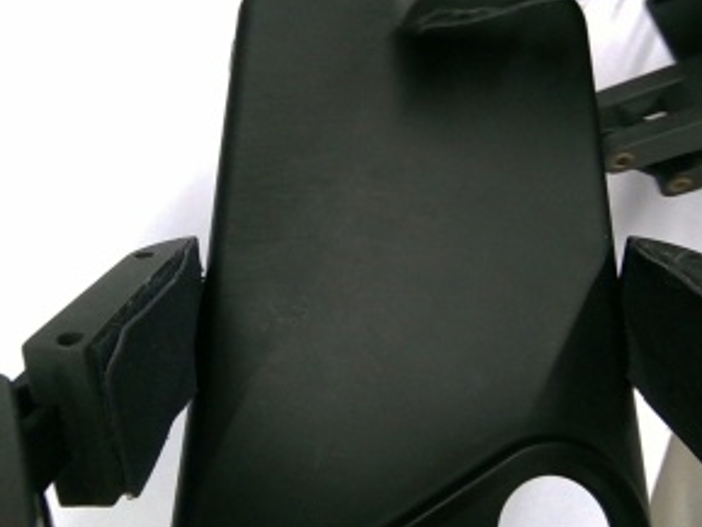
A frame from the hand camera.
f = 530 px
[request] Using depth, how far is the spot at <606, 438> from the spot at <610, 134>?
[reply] 8.2 centimetres.
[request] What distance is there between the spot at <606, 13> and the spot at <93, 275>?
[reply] 26.8 centimetres.
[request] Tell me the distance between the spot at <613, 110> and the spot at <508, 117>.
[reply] 4.9 centimetres.
